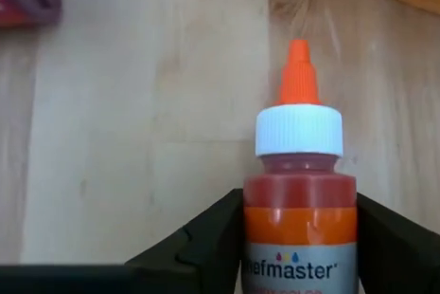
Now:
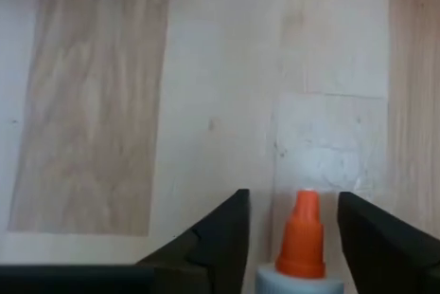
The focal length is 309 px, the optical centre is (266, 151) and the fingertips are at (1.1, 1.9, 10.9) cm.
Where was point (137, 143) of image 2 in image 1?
[4, 210]
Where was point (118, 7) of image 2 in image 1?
out of view
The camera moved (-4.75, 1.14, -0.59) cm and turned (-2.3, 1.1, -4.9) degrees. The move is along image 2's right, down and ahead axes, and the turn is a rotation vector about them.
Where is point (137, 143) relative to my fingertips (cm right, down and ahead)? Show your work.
Same point in image 1: (4, 210)
Lens distortion: small
With the camera's turn undone = (4, 210) rotated by (2.3, -1.1, 4.9) degrees = (-9, 175)
Disparity in x = -9 - 137 = -146 px
Pixels from centre = -9 - 266 = -275 px
Depth = (focal length * move right - pixels from centre * move ahead) / disparity = (309 * (-4.75) - (-275) * (-0.59)) / (-146) = (-1467.75 - 162.25) / (-146) = -1630 / (-146) = 11.2 cm
Right of the camera = (x - centre x) * depth / focal length = (137 - 266) * 11.2 / 309 = -4.7 cm
Down from the camera = (y - centre y) * depth / focal length = (143 - 151) * 11.2 / 309 = -0.3 cm
Offset = (right, down, depth) - fingertips = (-4.7, -0.3, 11.2) - (1.1, 1.9, 10.9) = (-5.8, -2.2, 0.3) cm
If I closed now, would that point be between the fingertips? no
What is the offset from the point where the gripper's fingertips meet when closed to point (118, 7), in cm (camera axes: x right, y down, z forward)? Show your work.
Same point in image 1: out of view, so can't triangulate
Depth by eye ~ 11.4 cm
Right of the camera = (x - centre x) * depth / focal length = (118 - 266) * 11.4 / 309 = -5.5 cm
Down from the camera = (y - centre y) * depth / focal length = (7 - 151) * 11.4 / 309 = -5.3 cm
Offset = (right, down, depth) - fingertips = (-5.5, -5.3, 11.4) - (1.1, 1.9, 10.9) = (-6.6, -7.2, 0.5) cm
If I closed now, would that point be between the fingertips? no
